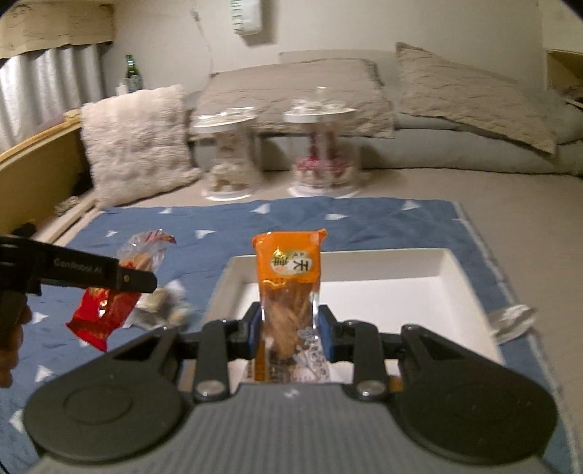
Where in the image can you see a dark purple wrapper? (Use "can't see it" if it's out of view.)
can't see it
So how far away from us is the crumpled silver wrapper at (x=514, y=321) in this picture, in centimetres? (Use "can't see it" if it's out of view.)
26.3 cm
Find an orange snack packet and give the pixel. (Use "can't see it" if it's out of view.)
(x=289, y=263)
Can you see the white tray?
Yes
